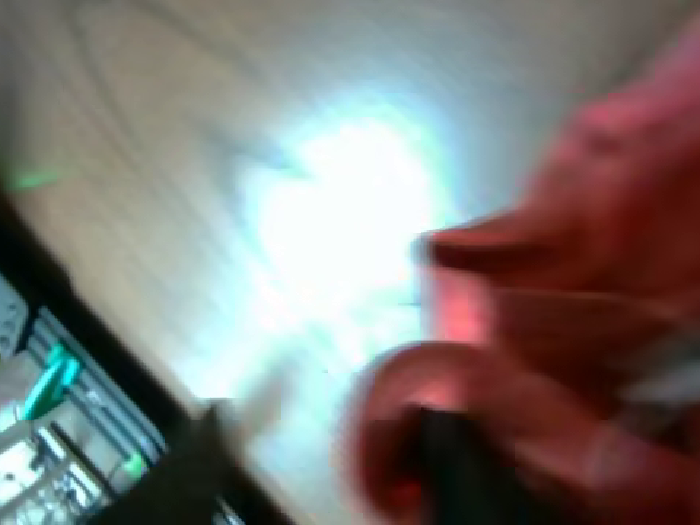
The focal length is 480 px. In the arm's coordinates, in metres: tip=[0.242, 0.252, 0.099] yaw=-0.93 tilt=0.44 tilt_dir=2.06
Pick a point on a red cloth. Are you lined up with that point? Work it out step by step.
Red cloth: pixel (673, 190)
Going straight down, the gripper lands at: (444, 257)
Gap right in the picture ≈ 0.061 m
Gap up in the picture ≈ 0.042 m
Picture right, in the arm's axes = (cos(yaw), sin(yaw)) = (cos(-0.93), sin(-0.93)) = (0.598, -0.802)
Picture up, in the arm's axes = (-sin(yaw), cos(yaw)) = (0.802, 0.598)
Move = gap right · picture right + gap up · picture up = 0.061 · (0.598, -0.802) + 0.042 · (0.802, 0.598) = (0.070, -0.024) m
Target = tip + move = (0.242, 0.252) + (0.070, -0.024) = (0.312, 0.228) m
Length of the move = √(0.070² + (-0.024)²) = 0.074 m
Lined up (within 0.02 m)? 0.074 ≥ 0.02, so no
